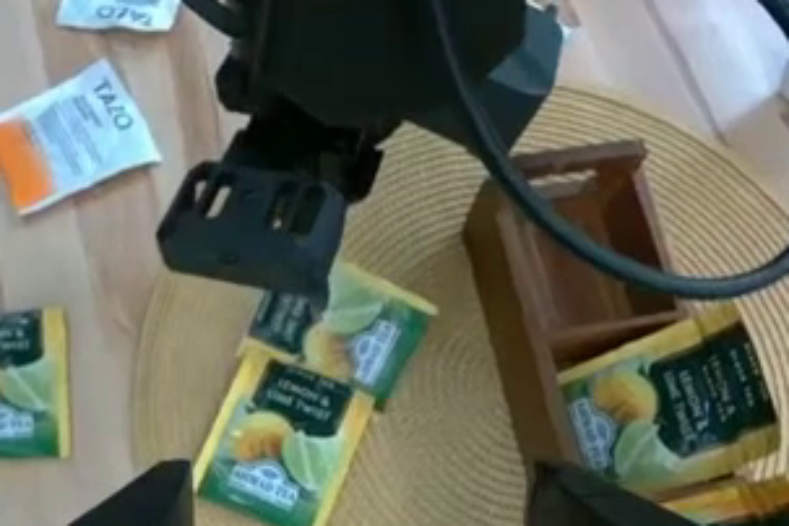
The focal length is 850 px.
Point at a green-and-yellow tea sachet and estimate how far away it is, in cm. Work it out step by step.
Position in the image: (277, 456)
Edges: (251, 517), (310, 373)
Span in the image = sqrt((310 - 251)^2 + (517 - 373)^2) = 156 px
Real span ≈ 7.3 cm
Depth = focal length * real span / span in the image = 850 * 7.3 / 156 = 39.8 cm
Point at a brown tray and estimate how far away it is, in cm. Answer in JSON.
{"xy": [566, 313], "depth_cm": 40.9}
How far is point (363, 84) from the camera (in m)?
0.22
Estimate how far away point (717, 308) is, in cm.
35.0
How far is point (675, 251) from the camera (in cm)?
44.4
